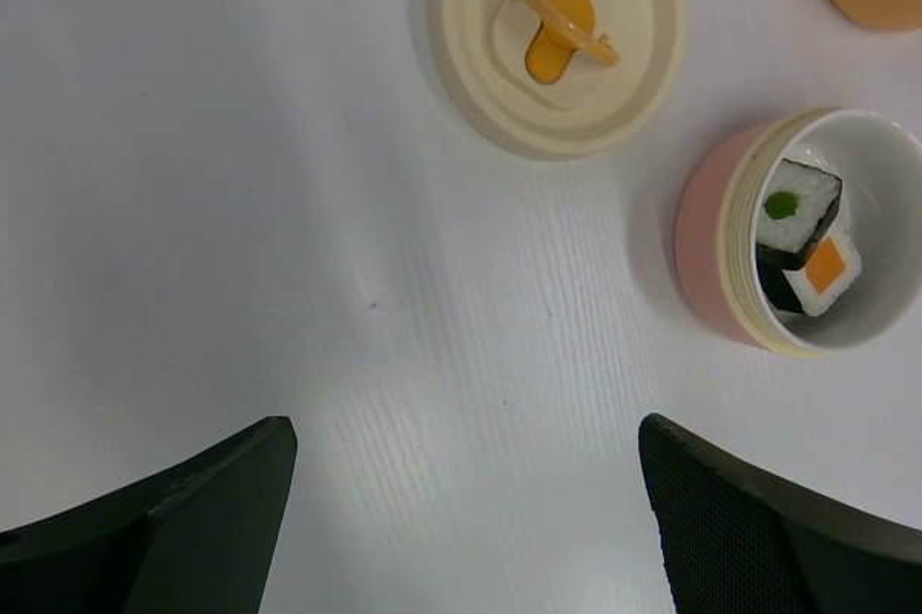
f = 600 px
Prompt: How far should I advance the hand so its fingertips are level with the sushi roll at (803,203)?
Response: 14.2 cm

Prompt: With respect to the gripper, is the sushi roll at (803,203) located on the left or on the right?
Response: right

